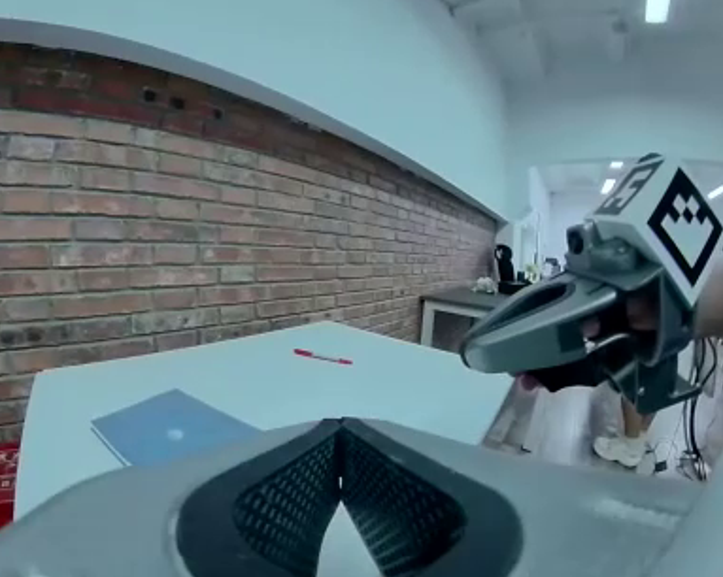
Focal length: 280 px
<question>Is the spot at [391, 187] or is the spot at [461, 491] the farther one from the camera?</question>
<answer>the spot at [391, 187]</answer>
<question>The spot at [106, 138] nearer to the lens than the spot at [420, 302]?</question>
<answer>yes</answer>
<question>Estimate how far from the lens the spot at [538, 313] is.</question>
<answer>17.2 centimeters</answer>
